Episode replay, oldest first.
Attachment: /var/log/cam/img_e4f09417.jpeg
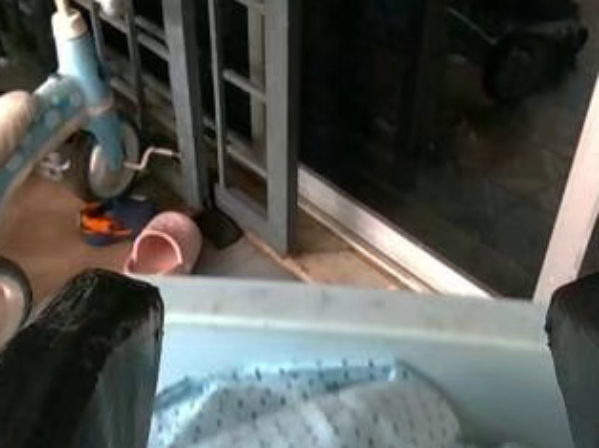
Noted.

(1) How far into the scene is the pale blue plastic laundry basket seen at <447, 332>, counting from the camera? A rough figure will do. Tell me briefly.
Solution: About 294 millimeters from the camera.
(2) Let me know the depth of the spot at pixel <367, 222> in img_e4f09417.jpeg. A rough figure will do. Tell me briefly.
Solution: It's roughly 1229 millimeters from the lens.
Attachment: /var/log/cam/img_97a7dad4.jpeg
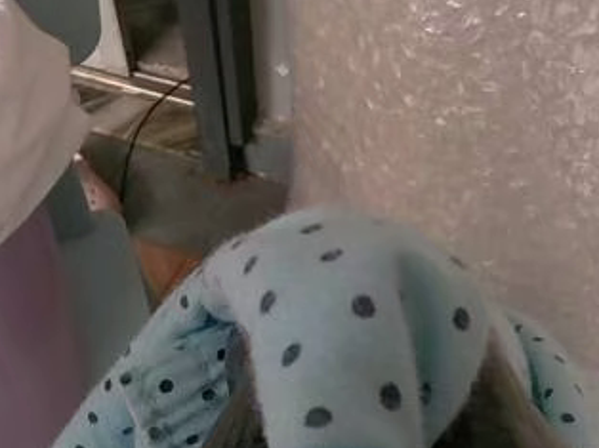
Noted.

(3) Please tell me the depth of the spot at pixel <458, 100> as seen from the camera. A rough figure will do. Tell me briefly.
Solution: Its depth is about 251 millimeters.
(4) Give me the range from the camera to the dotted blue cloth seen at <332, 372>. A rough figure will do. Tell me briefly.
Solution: Its depth is about 59 millimeters.
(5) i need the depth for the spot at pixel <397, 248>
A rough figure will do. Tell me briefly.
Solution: I'd estimate 69 millimeters.
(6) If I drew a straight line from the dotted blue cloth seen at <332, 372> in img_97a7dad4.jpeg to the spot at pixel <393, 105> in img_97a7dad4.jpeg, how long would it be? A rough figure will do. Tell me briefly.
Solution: roughly 216 millimeters
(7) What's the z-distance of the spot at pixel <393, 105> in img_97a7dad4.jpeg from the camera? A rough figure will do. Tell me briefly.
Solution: Its depth is about 267 millimeters.
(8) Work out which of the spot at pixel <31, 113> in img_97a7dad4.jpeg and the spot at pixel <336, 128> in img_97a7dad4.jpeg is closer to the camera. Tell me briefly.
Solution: I'd say the spot at pixel <336, 128> in img_97a7dad4.jpeg.
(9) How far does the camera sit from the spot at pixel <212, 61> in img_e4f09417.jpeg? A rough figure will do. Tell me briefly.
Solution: The depth is 1199 millimeters.
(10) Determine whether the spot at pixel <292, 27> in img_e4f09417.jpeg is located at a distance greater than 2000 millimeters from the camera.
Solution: no
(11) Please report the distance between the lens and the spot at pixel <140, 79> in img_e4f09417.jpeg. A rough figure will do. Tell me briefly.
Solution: I'd estimate 1339 millimeters.
